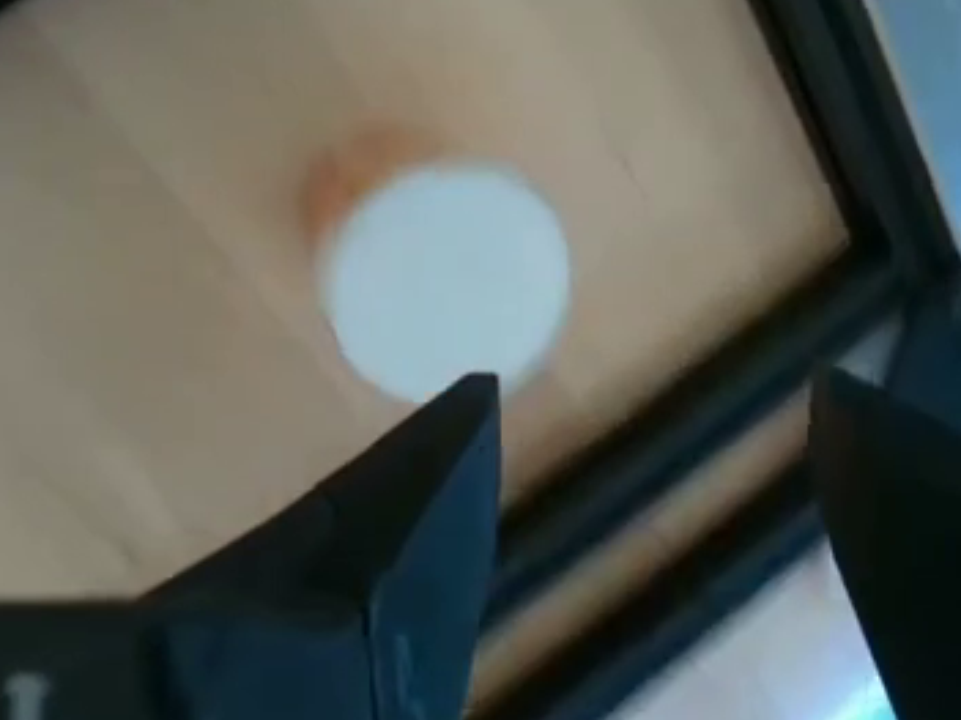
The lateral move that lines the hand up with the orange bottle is three centimetres to the left.
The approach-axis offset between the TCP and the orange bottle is five centimetres.
